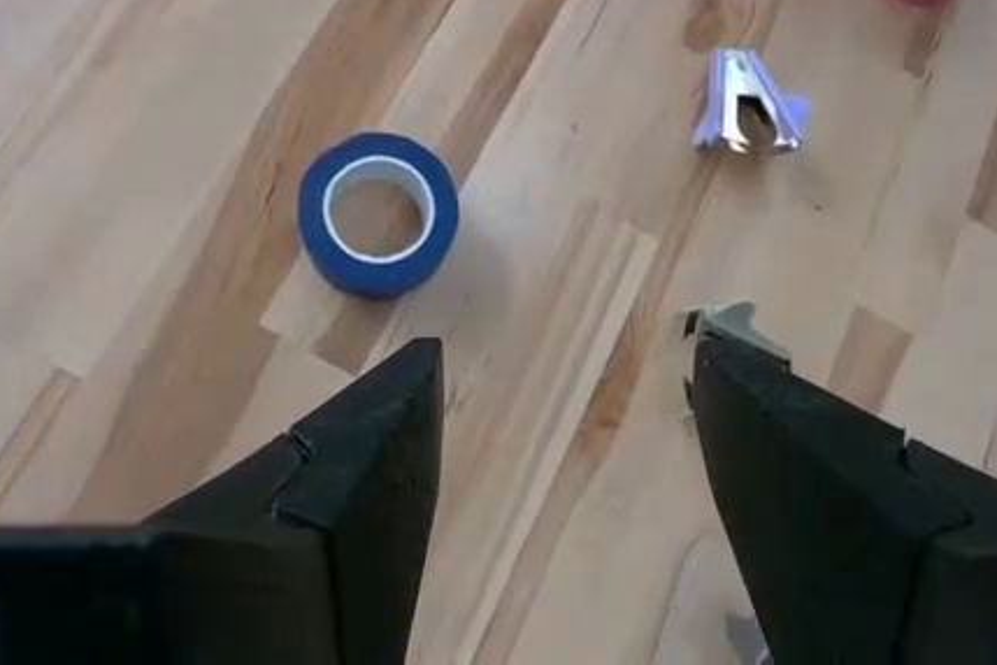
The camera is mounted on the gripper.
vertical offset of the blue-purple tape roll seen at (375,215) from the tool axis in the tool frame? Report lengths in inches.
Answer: It's 1.4 in down.
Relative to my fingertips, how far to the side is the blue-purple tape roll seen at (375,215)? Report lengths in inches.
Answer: Maybe 2.4 in to the left.
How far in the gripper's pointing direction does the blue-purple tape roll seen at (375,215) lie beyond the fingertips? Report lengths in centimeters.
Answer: Around 20.0 cm to go.
